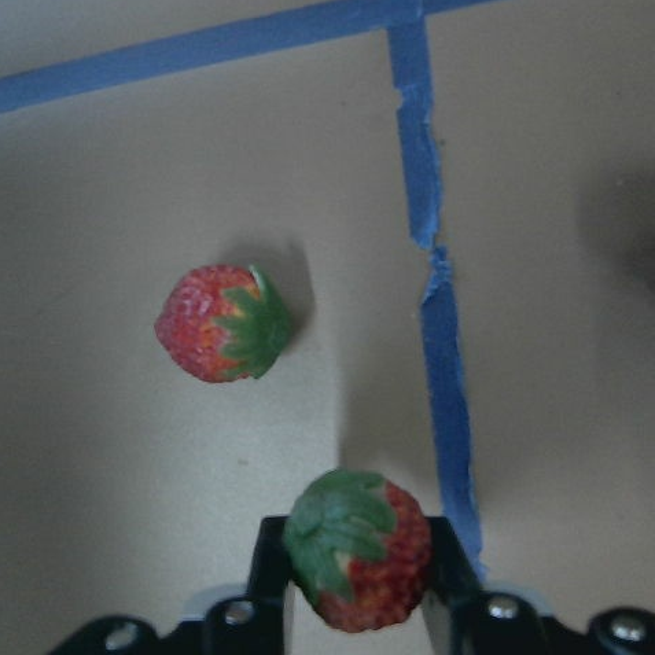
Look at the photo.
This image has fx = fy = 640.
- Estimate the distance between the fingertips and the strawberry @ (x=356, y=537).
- 0.037 m from the fingertips.
